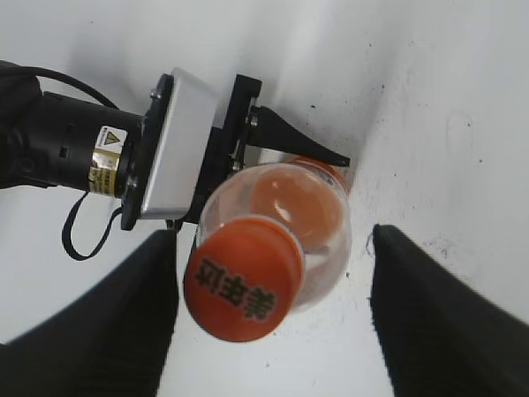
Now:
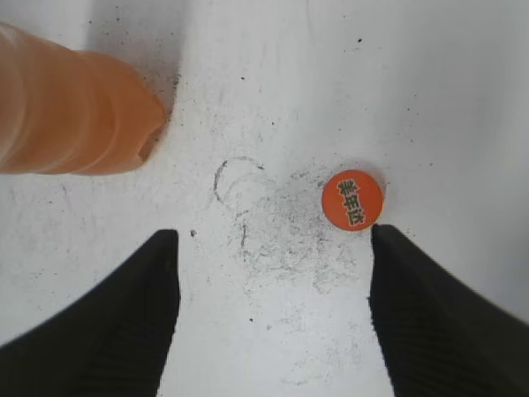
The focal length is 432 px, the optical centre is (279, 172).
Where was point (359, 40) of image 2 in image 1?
[480, 160]
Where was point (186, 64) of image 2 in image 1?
[355, 160]
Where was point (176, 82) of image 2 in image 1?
[346, 172]
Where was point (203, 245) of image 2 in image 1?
[354, 282]
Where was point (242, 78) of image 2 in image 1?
[394, 174]
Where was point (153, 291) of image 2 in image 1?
on the gripper
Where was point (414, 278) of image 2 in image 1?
on the gripper
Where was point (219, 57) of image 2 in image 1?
[379, 158]
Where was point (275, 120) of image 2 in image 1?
[416, 205]
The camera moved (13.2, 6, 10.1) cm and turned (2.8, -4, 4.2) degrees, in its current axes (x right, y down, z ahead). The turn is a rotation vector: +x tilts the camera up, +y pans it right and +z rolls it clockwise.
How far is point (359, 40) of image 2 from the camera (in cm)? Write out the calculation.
In image 1: (480, 160)
Lens distortion: small
With the camera's turn undone = (480, 160) rotated by (-2.8, 4, -4.2) degrees = (517, 165)
Shift in x = 517 - 359 = 158 px
Pixels from centre = 517 - 279 = 238 px
Depth = (focal length · move right - pixels from centre · move ahead) / shift = (432 · 13.2 - 238 · 10.1) / 158 = (5702.4 - 2403.8) / 158 = 3298.6 / 158 = 20.9 cm
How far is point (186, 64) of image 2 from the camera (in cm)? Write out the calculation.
In image 1: (355, 160)
Lens distortion: small
With the camera's turn undone = (355, 160) rotated by (-2.8, 4, -4.2) degrees = (386, 174)
Shift in x = 386 - 186 = 200 px
Pixels from centre = 386 - 279 = 107 px
Depth = (focal length · move right - pixels from centre · move ahead) / shift = (432 · 13.2 - 107 · 10.1) / 200 = (5702.4 - 1080.7) / 200 = 4621.7 / 200 = 23.1 cm
